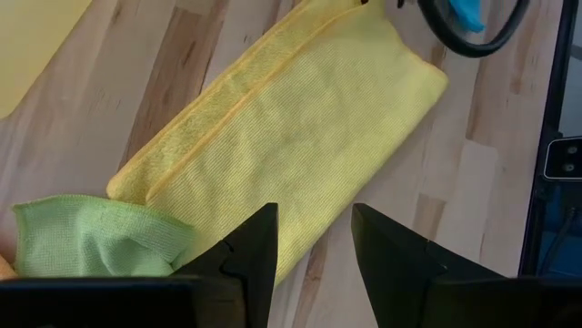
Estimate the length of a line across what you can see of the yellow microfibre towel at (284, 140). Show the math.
Physical span ≈ 27.0 cm
Opposite edges: (195, 230), (394, 31)
Span in the image = sqrt((394 - 195)^2 + (230 - 31)^2) = 281 px
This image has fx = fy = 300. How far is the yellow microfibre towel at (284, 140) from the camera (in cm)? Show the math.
Depth = focal length * physical span / span in the image = 300 * 27.0 / 281 = 28.8 cm
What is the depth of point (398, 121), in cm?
28.6
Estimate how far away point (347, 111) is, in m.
0.279
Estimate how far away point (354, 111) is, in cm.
28.0
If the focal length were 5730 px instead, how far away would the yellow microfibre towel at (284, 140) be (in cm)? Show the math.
Depth = focal length * physical span / span in the image = 5730 * 27.0 / 281 = 550.6 cm
